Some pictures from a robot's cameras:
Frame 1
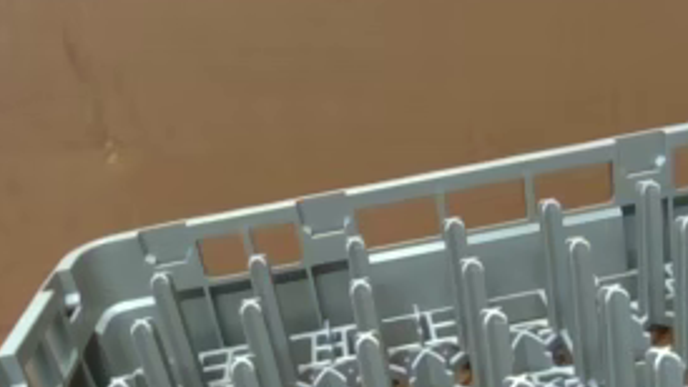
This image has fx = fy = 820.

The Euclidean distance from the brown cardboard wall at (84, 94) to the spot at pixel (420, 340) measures 29 cm.
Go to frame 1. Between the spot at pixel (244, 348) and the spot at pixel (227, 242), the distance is 7 cm.
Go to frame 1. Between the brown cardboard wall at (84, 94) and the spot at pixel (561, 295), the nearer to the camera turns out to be the spot at pixel (561, 295).
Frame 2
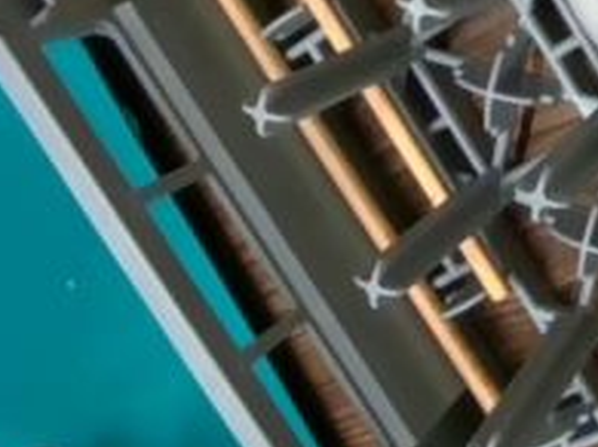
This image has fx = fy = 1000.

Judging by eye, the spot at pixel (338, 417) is 40 cm from the camera.
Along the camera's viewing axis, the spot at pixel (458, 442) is 33 cm out.
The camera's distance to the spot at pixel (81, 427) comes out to 48 cm.
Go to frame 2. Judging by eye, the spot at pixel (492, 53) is 30 cm from the camera.
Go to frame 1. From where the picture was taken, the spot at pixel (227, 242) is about 50 cm away.
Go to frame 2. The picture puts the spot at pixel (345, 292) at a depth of 32 cm.
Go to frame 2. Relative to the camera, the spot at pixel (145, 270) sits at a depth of 28 cm.
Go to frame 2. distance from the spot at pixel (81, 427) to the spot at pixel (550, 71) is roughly 29 cm
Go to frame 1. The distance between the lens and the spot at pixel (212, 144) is 60 cm.
